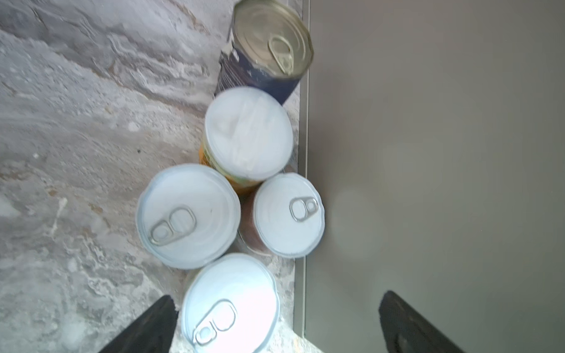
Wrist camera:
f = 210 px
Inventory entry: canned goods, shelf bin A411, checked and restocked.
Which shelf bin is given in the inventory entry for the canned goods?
The canned goods are listed in shelf bin A411.

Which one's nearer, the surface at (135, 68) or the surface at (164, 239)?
surface at (164, 239)

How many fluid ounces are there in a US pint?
There are 16 US fluid ounces in a US pint.

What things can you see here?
Cans, a marbled surface, a plain grey area and dark gripper tips

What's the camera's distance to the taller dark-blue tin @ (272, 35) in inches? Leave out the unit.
7.1

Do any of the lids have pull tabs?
Yes, several do.

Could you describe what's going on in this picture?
Several cans are grouped together on a marbled grey and brownish surface, seen from above. A plain grey area fills the right side, and two dark gripper tips poke in at the bottom edge.

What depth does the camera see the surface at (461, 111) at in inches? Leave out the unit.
5.3

